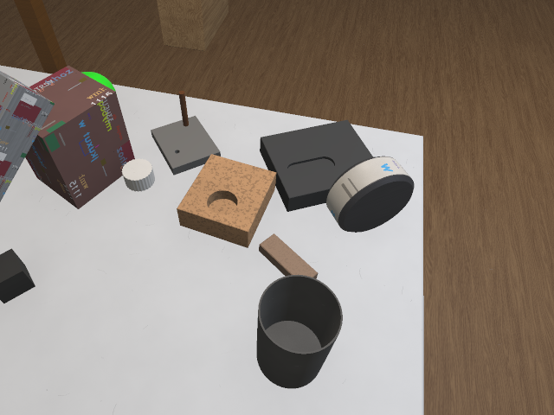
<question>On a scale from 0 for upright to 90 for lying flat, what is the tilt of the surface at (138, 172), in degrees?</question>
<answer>90</answer>
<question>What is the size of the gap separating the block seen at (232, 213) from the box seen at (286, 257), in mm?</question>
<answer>12</answer>
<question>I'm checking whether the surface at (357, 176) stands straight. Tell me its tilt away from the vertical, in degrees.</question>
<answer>59</answer>
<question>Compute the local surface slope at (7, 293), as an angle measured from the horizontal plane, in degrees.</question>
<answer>90</answer>
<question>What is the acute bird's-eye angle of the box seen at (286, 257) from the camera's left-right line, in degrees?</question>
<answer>46</answer>
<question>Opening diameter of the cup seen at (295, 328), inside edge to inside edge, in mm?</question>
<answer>58</answer>
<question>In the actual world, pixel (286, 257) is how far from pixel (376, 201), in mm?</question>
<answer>104</answer>
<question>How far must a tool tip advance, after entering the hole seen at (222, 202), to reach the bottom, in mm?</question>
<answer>14</answer>
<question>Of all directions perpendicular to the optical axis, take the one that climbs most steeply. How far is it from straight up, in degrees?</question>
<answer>51</answer>
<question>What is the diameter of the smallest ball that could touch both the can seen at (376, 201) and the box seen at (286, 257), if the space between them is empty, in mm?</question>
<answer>52</answer>
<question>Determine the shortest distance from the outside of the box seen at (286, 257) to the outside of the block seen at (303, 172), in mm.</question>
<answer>43</answer>
